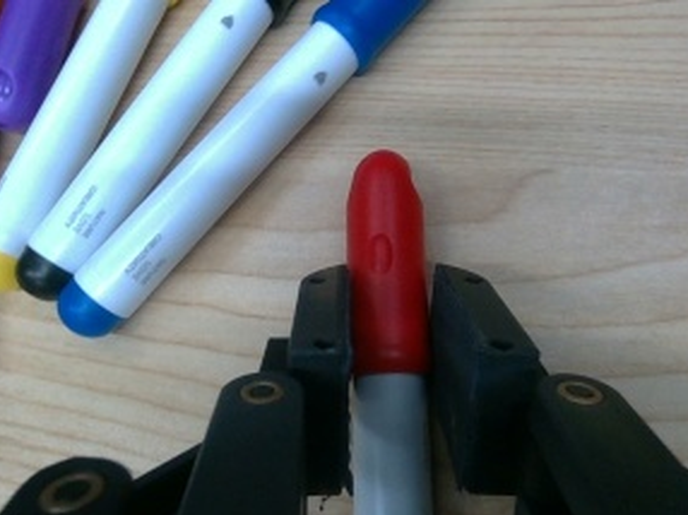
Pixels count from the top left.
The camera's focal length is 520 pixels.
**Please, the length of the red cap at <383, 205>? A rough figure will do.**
0.04 m

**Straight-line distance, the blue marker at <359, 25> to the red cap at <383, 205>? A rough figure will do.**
0.05 m

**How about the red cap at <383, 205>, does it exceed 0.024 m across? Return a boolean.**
false

